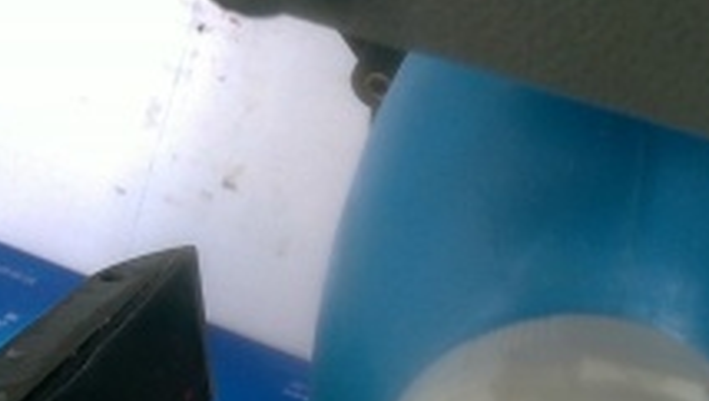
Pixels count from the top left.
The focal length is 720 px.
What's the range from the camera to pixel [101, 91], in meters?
Somewhere near 0.378 meters.
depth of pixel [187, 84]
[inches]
About 14.5 inches from the camera.
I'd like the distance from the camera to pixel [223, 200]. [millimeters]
Approximately 378 millimeters.
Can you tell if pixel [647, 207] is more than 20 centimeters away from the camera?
no
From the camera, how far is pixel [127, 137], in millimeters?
That's 381 millimeters.
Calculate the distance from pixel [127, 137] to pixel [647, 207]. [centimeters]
Straight line: 34.2 centimeters.
